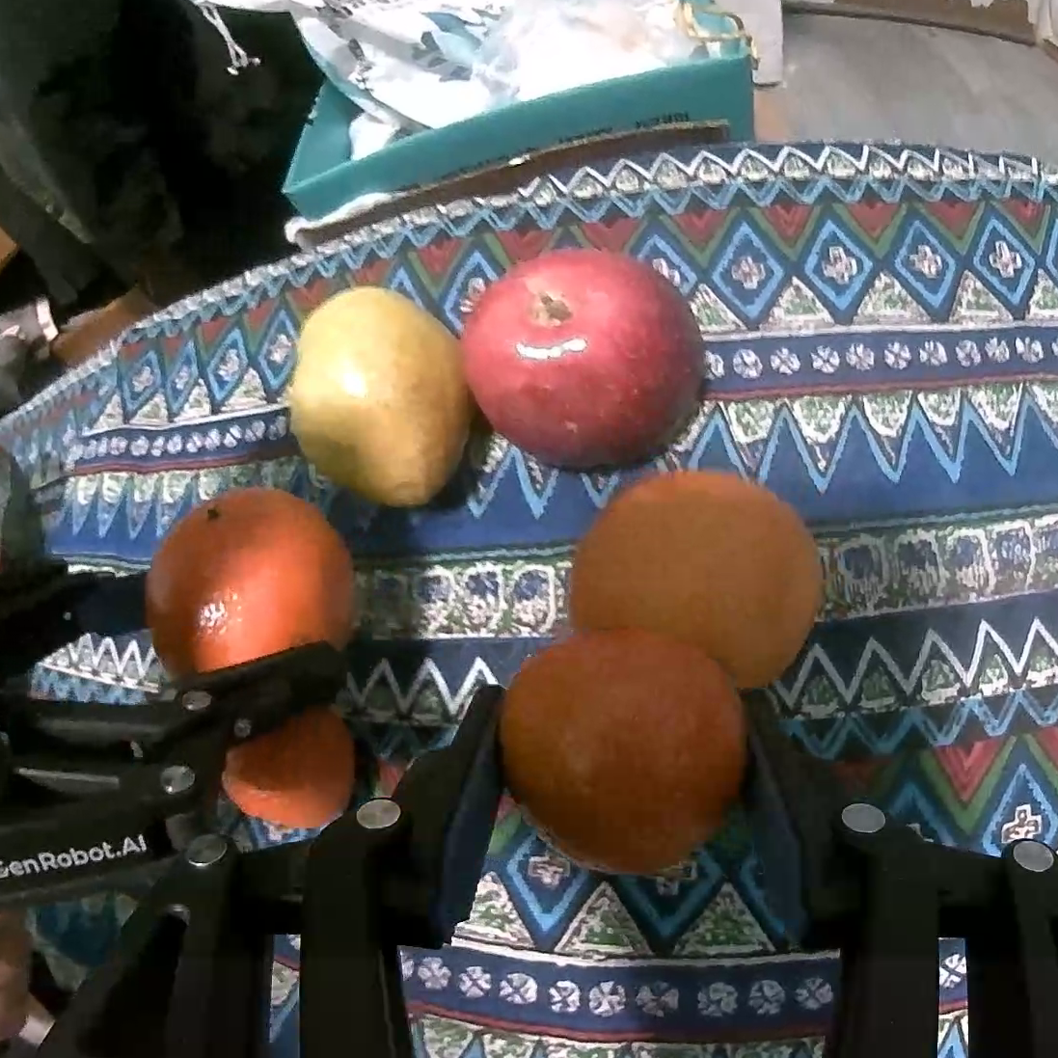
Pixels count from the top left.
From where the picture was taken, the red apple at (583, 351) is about 15 cm away.
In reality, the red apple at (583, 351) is 7 cm wide.
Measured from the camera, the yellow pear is 17 cm away.
